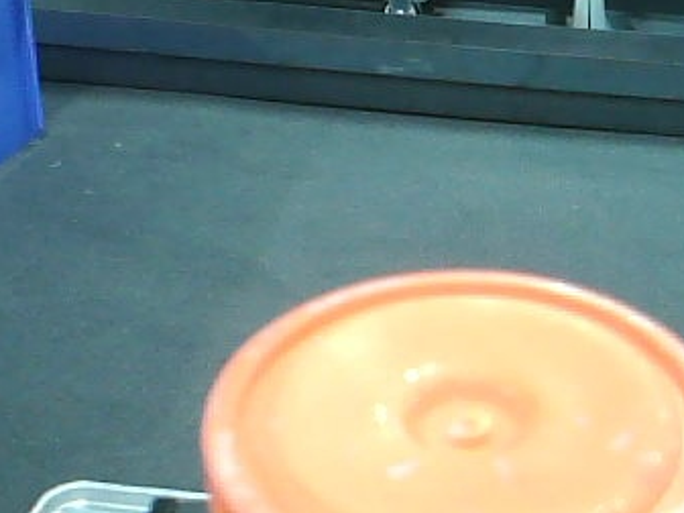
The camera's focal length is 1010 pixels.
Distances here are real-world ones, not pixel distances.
* **d(the spot at pixel (662, 208), the spot at pixel (135, 178)):** 48 cm
* **d(the spot at pixel (320, 49), the spot at pixel (552, 194)):** 35 cm
* **d(the spot at pixel (174, 345), the spot at pixel (581, 45)):** 64 cm
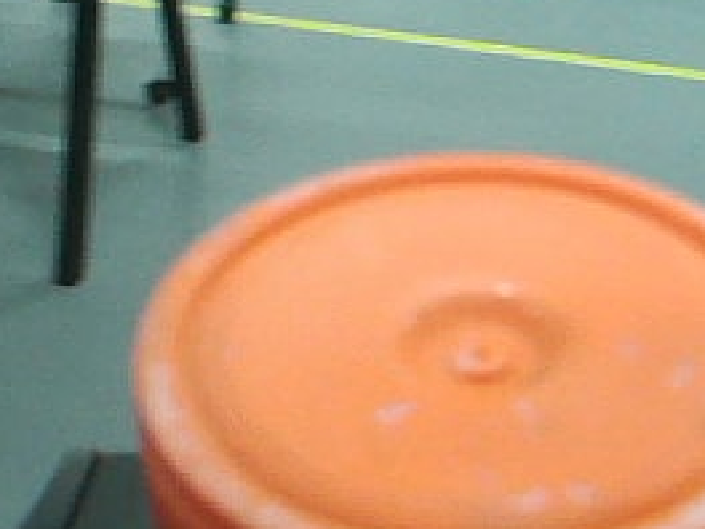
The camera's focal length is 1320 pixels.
* **d(the spot at pixel (391, 503), the spot at pixel (554, 110)):** 276 cm
* **d(the spot at pixel (618, 76), the spot at pixel (329, 370)):** 298 cm
* **d(the spot at pixel (570, 86), the spot at pixel (666, 81)):** 23 cm
